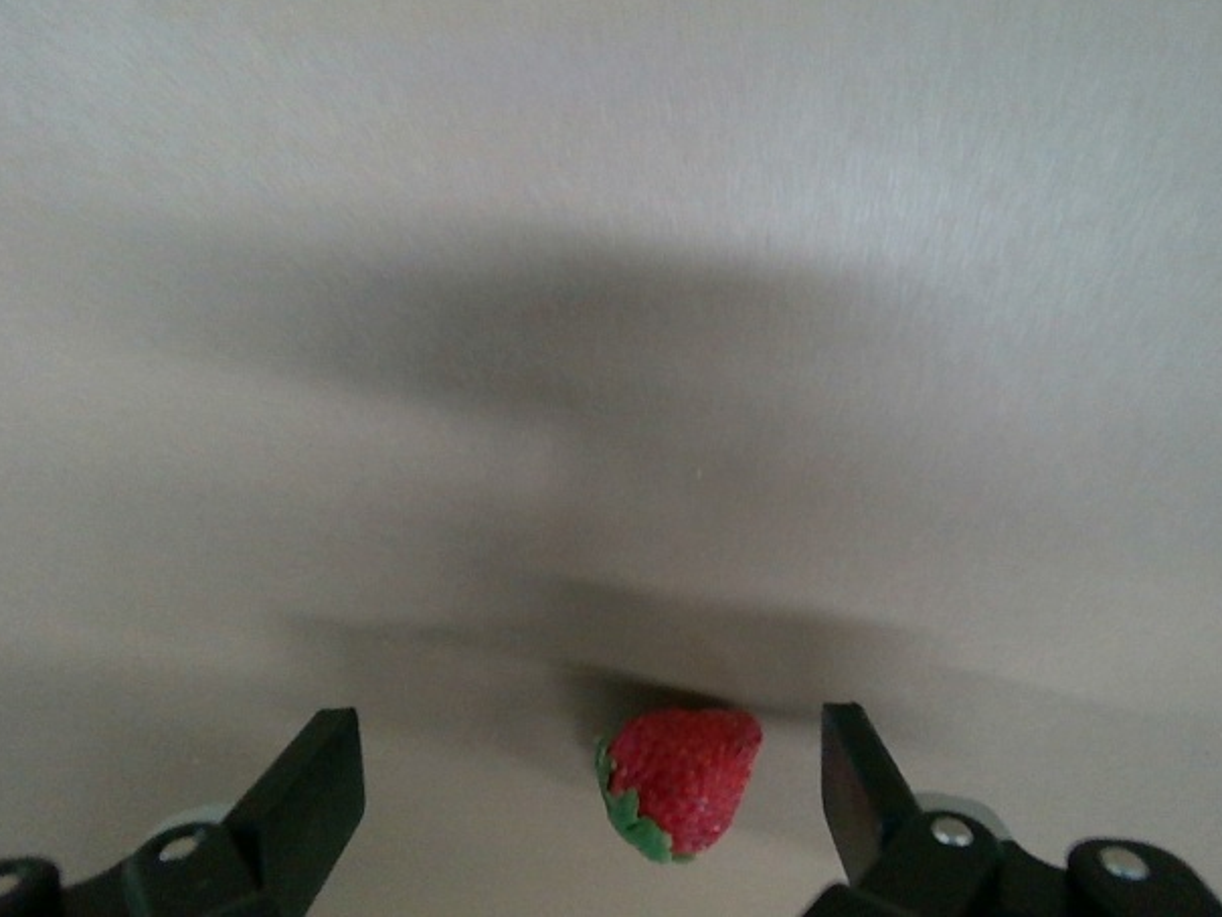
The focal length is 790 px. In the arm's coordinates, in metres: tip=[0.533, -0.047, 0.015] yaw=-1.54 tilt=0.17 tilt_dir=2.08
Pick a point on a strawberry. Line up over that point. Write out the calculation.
Strawberry: at (672, 770)
Where the gripper would land: (613, 665)
Offset right in the picture: about 0.017 m
Offset up in the picture: about -0.012 m
Picture right, in the arm's axes = (cos(yaw), sin(yaw)) = (cos(-1.54), sin(-1.54)) = (0.031, -1.000)
Picture up, in the arm's axes = (-sin(yaw), cos(yaw)) = (1.000, 0.031)
Move = offset right * picture right + offset up * picture up = 0.017 * (0.031, -1.000) + (-0.012) * (1.000, 0.031) = (-0.011, -0.017) m
New position = tip + move = (0.533, -0.047) + (-0.011, -0.017) = (0.522, -0.064) m
Distance to move = sqrt((-0.011)^2 + (-0.017)^2) = 0.02025 m
Lined up before the move (within 0.02 m)? 0.02025 >= 0.02, so no
